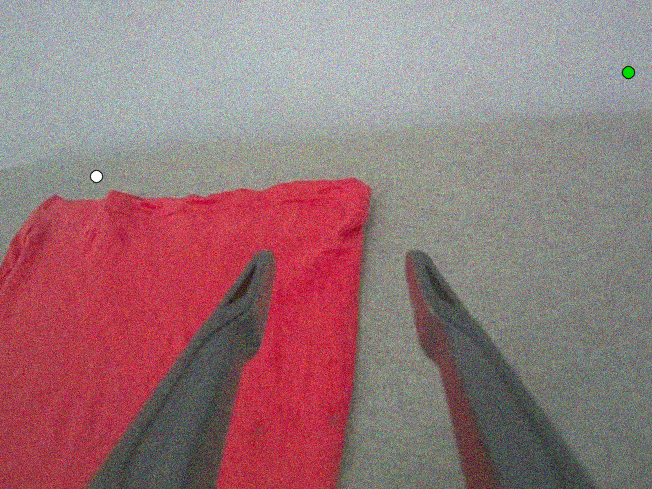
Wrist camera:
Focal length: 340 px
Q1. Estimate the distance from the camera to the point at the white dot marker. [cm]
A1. Depth: 37.5 cm.

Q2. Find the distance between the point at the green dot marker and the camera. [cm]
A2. 35.5 cm.

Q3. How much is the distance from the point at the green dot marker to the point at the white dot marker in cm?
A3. I'd say 62.1 cm.

